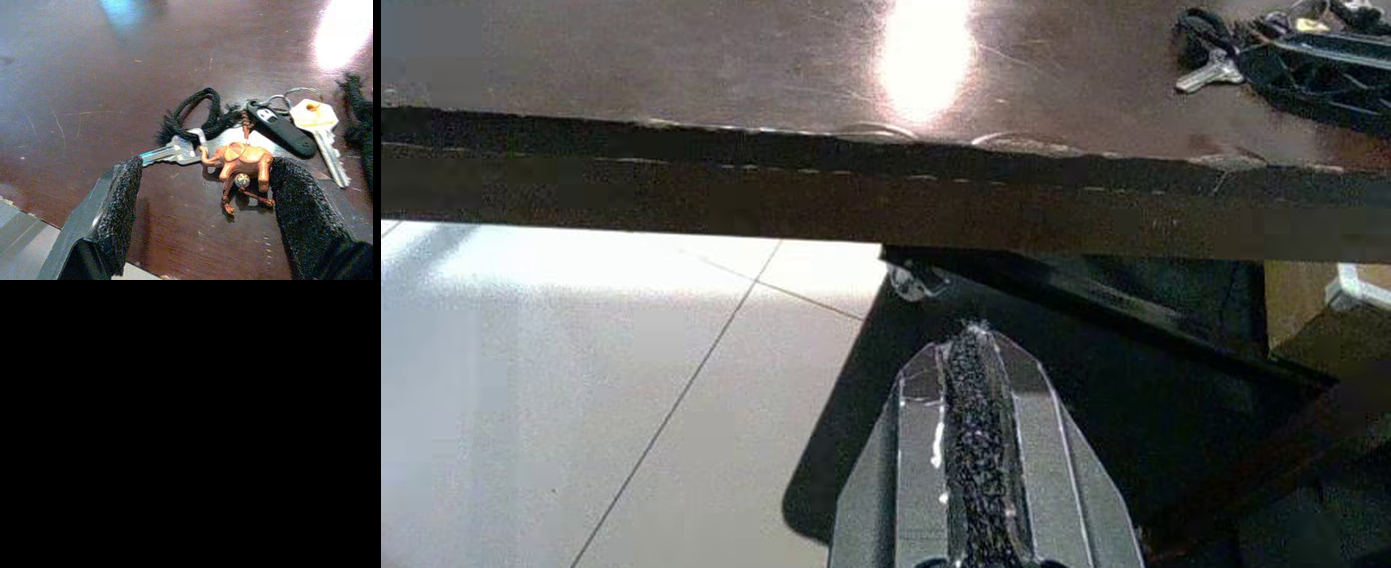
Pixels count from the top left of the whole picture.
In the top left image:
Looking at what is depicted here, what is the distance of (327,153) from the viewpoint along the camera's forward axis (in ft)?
0.36

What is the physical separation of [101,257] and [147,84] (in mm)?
117

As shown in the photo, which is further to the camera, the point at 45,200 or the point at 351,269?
the point at 45,200

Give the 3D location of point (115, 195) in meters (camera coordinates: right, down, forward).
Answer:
(-0.023, 0.019, 0.079)

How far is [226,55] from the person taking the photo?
162 mm

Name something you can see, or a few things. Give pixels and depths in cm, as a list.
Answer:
- copper charm (242, 163): 10.8 cm
- keys (250, 148): 11.0 cm

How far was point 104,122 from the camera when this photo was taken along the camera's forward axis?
0.492ft

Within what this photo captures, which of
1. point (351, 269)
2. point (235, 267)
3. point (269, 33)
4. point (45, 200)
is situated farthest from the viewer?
point (269, 33)

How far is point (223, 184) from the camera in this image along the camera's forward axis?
114 mm

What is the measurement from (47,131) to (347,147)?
0.17 m

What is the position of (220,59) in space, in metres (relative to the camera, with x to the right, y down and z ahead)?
(0.024, -0.055, 0.161)

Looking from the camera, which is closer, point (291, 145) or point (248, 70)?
point (291, 145)

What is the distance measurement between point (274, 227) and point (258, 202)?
12 millimetres

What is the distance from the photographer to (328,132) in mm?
117

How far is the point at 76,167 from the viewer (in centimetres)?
13.7

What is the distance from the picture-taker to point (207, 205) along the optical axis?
114mm

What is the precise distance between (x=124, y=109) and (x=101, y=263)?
0.331 feet

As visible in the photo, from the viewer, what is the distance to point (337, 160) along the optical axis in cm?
10.7
